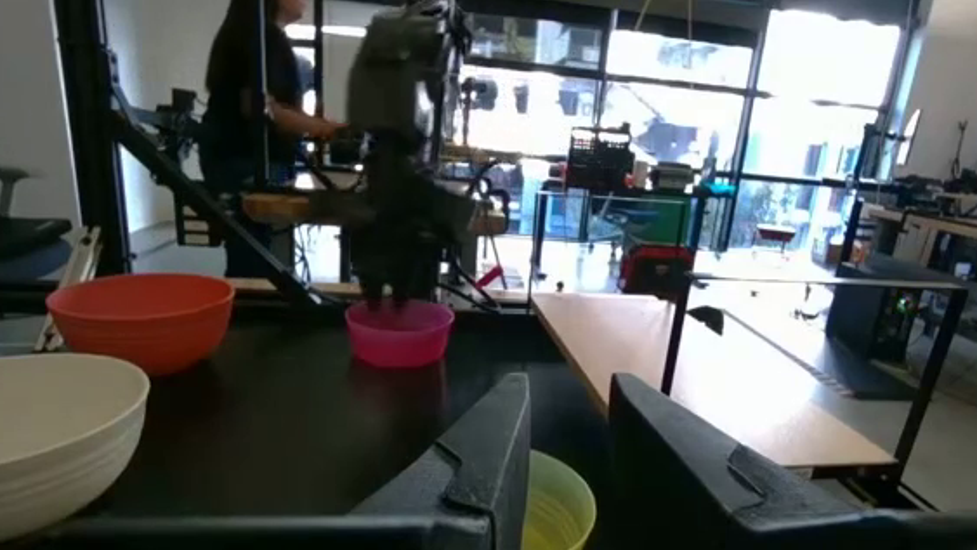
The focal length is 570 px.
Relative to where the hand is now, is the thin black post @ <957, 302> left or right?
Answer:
right
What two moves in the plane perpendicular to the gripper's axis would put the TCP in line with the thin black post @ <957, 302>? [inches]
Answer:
11.2 in right, then 2.9 in down
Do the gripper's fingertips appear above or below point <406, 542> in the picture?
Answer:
above
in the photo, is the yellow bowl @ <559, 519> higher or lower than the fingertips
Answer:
lower
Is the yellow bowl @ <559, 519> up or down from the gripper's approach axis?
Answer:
down
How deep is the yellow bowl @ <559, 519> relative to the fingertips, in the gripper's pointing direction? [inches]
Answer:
~7.0 in
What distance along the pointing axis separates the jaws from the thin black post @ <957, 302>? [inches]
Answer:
~10.5 in
